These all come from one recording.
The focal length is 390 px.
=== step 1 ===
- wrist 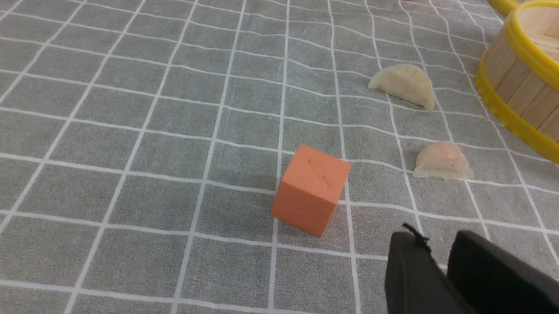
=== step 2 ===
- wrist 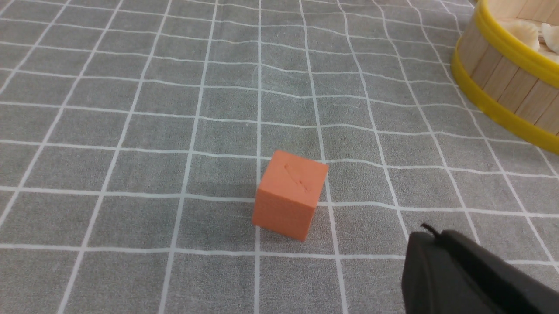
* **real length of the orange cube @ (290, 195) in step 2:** 5 cm
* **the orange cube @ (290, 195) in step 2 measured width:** 3 cm
